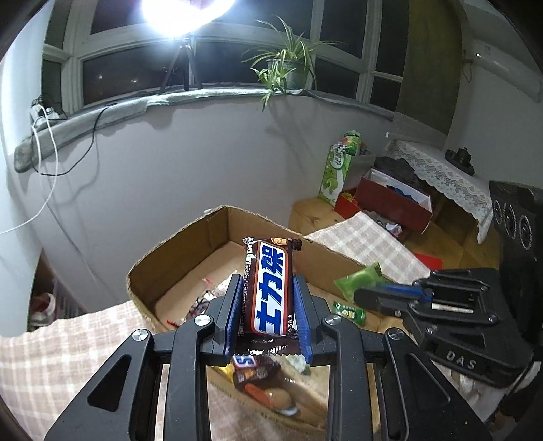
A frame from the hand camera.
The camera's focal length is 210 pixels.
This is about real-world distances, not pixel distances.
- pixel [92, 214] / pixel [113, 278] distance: 26.4 cm
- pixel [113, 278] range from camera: 56.5 cm
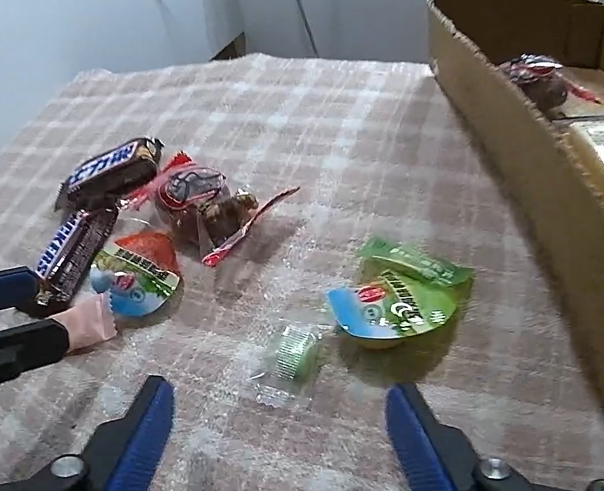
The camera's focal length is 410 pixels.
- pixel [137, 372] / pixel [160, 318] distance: 2.7 cm
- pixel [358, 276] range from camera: 17.4 cm
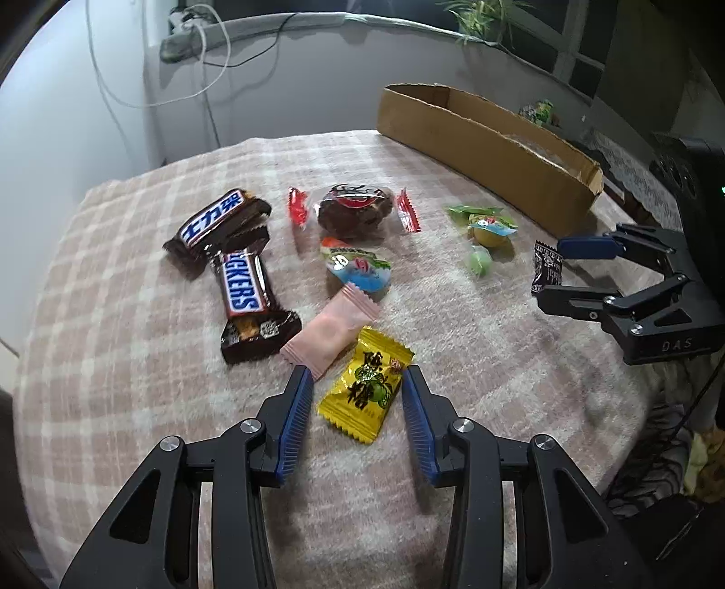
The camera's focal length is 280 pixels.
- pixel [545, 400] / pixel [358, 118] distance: 74.6 cm
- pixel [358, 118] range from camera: 62.7 cm
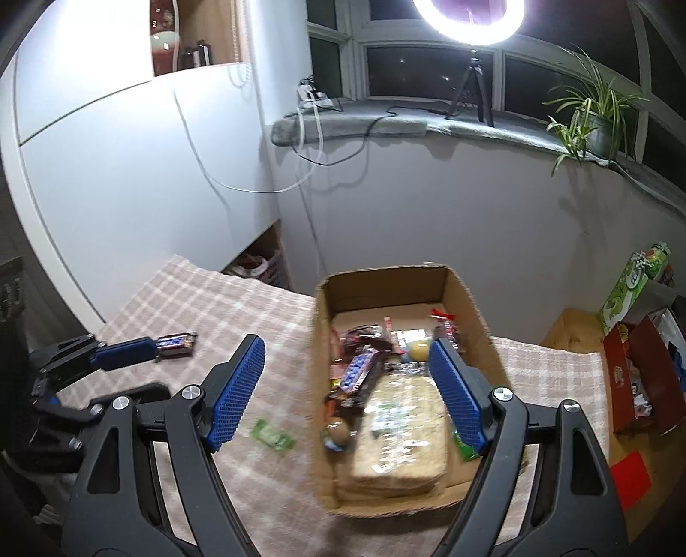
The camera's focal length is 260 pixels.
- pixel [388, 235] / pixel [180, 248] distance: 53.7 cm
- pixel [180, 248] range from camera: 52.0 cm
